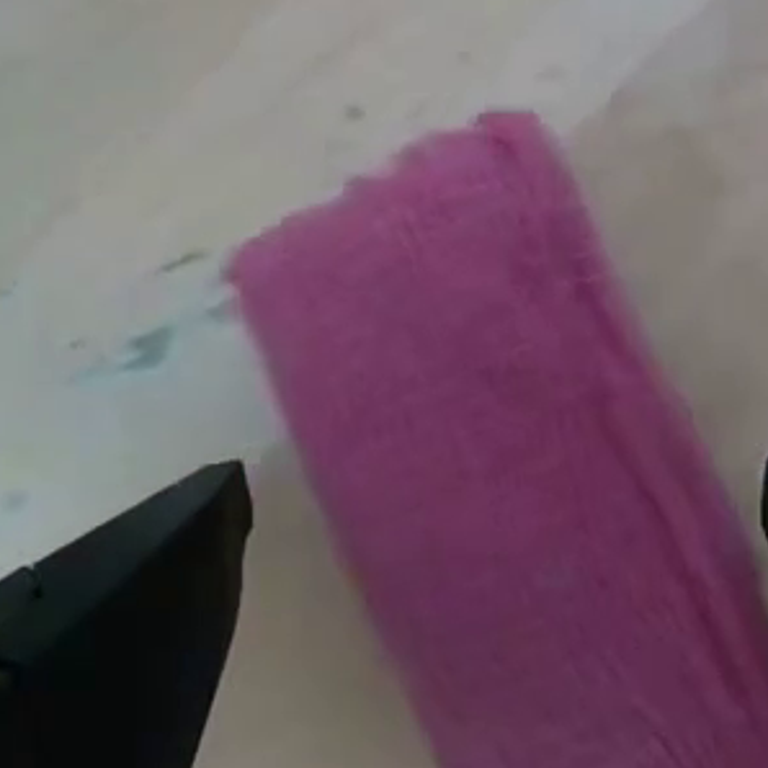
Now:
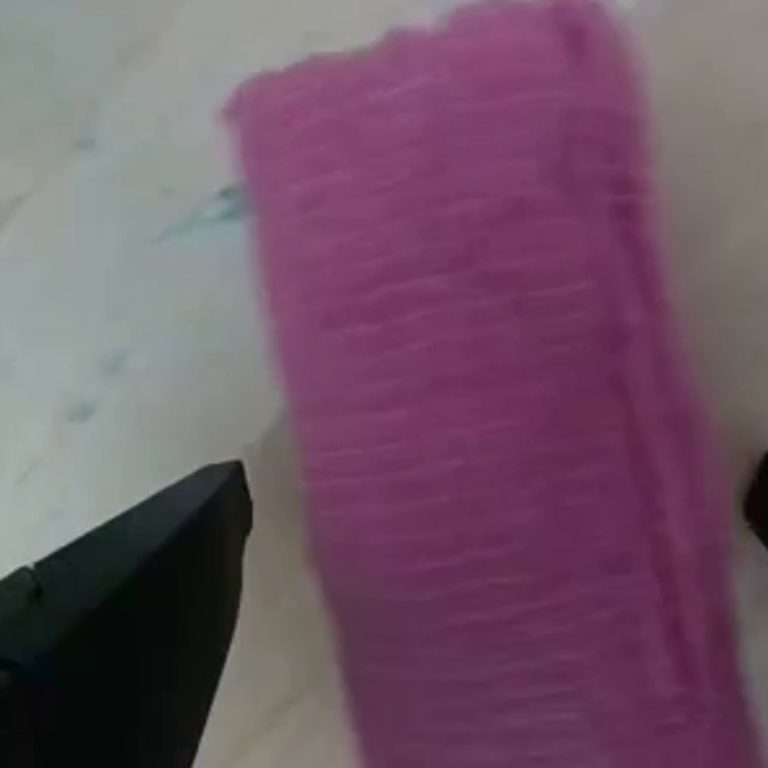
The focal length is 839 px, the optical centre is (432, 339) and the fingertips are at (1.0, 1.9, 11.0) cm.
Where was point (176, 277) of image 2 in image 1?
[86, 418]
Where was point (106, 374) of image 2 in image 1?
[12, 506]
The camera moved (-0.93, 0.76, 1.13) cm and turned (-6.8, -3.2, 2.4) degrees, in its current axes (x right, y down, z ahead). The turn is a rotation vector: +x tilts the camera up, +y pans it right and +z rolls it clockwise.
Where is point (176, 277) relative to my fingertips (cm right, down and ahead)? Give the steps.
Match in image 1: (86, 418)
Lens distortion: small
Corrected for the turn = (86, 418) rotated by (6.8, 3.2, -2.4) degrees = (143, 331)
Shift in y = 331 - 277 = 54 px
Pixels from centre = 331 - 339 = -8 px
Depth = (focal length * move down - pixels from centre * move ahead) / shift = (839 * 0.76 - (-8) * 1.13) / 54 = (637.64 - (-9.04)) / 54 = 646.68 / 54 = 12.0 cm
Right of the camera = (x - centre x) * depth / focal length = (176 - 432) * 12.0 / 839 = -3.7 cm
Down from the camera = (y - centre y) * depth / focal length = (277 - 339) * 12.0 / 839 = -0.9 cm
Offset = (right, down, depth) - fingertips = (-3.7, -0.9, 12.0) - (1.0, 1.9, 11.0) = (-4.7, -2.8, 1.0) cm
Would the fingertips close on that exact spot? no
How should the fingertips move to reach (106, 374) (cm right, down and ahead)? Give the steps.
Match in image 1: (12, 506)
Lens distortion: small
Corrected for the turn = (12, 506) rotated by (6.8, 3.2, -2.4) degrees = (81, 417)
Shift in y = 417 - 374 = 43 px
Pixels from centre = 417 - 339 = 78 px
Depth = (focal length * move down - pixels from centre * move ahead) / shift = (839 * 0.76 - 78 * 1.13) / 43 = (637.64 - 88.14) / 43 = 549.5 / 43 = 12.8 cm
Right of the camera = (x - centre x) * depth / focal length = (106 - 432) * 12.8 / 839 = -5.0 cm
Down from the camera = (y - centre y) * depth / focal length = (374 - 339) * 12.8 / 839 = 0.5 cm
Offset = (right, down, depth) - fingertips = (-5.0, 0.5, 12.8) - (1.0, 1.9, 11.0) = (-6.0, -1.4, 1.8) cm
Would the fingertips close on that exact spot? no
